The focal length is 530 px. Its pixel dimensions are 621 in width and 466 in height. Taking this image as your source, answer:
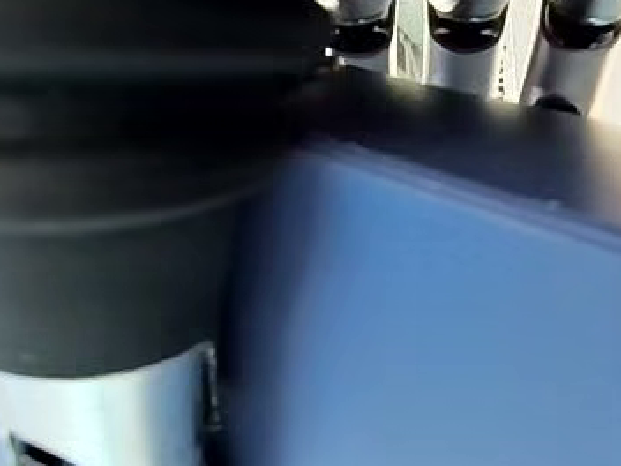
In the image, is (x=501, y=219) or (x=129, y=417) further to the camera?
(x=129, y=417)

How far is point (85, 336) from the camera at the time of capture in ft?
0.219

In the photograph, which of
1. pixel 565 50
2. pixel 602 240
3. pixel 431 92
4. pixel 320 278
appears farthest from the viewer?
pixel 565 50

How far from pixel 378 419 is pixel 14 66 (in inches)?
2.10

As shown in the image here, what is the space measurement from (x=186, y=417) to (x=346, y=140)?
1.78 inches

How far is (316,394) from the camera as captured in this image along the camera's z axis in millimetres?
71

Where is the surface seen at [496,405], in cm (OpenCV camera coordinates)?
(2.1, 1.9, 5.6)

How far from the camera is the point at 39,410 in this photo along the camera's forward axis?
2.81 inches

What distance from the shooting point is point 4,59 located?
5.2 centimetres

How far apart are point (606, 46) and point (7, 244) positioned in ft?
0.389

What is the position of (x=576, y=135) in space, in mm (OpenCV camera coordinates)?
(38, -14, 74)

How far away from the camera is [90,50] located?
52 mm

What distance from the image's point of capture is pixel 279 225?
2.69 inches

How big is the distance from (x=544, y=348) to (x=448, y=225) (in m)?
0.016

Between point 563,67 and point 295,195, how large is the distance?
0.290 ft

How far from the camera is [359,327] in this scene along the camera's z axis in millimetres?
65

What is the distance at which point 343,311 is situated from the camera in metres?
0.066

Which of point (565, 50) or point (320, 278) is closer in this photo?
point (320, 278)

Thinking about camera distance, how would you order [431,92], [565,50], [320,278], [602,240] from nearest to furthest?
[602,240], [320,278], [431,92], [565,50]

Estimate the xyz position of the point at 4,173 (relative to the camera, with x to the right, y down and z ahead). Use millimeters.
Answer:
(-30, -6, 57)

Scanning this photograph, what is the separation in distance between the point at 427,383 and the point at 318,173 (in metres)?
0.028

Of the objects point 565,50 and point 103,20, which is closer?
point 103,20

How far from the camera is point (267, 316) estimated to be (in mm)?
74
